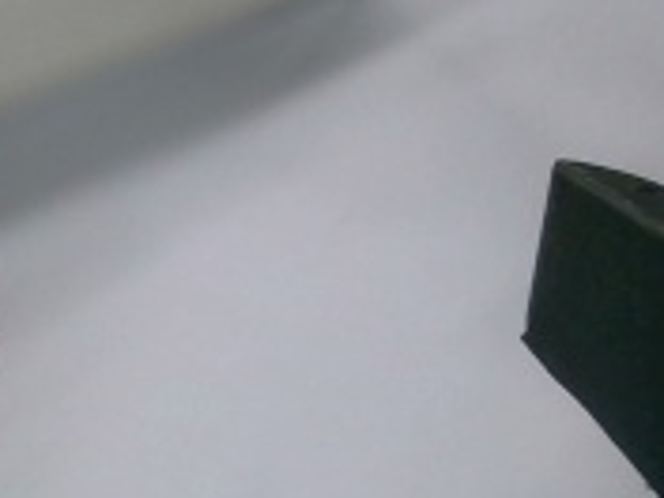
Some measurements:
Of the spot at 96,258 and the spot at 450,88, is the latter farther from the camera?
yes

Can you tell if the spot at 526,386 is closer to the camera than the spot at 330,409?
no

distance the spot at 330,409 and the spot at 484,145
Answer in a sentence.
The 3D distance between the spot at 330,409 and the spot at 484,145 comes to 17.6 centimetres.

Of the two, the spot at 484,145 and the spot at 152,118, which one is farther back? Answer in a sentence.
Ranking the spot at 484,145 and the spot at 152,118 by depth, the farther comes out as the spot at 484,145.

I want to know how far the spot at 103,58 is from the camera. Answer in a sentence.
The distance from the camera to the spot at 103,58 comes out to 32.2 centimetres.

